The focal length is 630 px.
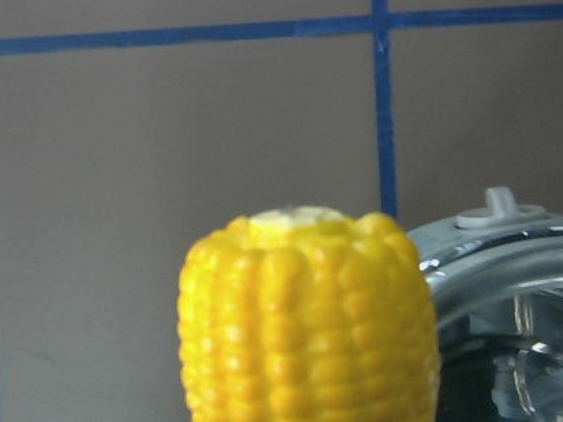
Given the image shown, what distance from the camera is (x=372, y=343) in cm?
11.2

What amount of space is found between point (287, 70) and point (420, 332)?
0.28 m

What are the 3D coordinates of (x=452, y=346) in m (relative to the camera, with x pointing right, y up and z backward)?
(0.093, -0.073, -0.343)

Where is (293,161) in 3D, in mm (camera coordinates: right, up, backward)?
(7, 30, -381)

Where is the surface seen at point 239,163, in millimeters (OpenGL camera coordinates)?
(-25, 29, -380)

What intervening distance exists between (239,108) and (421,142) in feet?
0.37

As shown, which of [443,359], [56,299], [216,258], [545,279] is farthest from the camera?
[56,299]

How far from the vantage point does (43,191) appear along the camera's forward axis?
0.38 metres

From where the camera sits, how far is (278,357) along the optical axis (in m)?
0.11

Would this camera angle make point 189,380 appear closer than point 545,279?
Yes

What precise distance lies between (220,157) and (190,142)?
20 mm

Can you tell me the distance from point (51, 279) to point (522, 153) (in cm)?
29.4

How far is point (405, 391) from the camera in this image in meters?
0.12

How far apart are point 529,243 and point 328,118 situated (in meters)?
0.15

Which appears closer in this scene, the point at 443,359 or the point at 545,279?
the point at 545,279

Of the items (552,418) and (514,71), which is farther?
(514,71)

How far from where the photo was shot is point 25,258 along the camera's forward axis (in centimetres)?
37.4

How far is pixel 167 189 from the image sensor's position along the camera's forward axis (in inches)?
14.88

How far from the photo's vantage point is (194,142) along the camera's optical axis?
1.244ft

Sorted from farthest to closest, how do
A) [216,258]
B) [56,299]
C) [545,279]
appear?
[56,299], [545,279], [216,258]

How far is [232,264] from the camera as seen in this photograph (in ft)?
0.38

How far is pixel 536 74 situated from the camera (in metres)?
0.39
